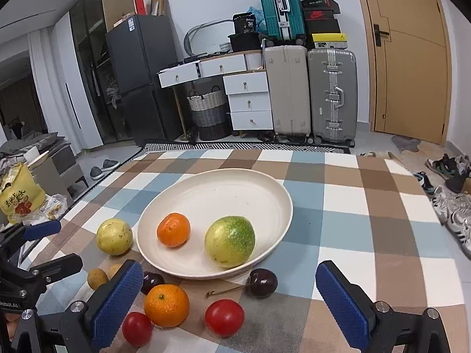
If you counted objects on each side of the photo's vertical midline, which side's count, right or left, would include the yellow guava at [114, 237]?
left

If the yellow-green guava at [229, 241] is dragged toward the yellow guava at [114, 237], which side of the yellow-green guava at [229, 241] leads, left or right?
left

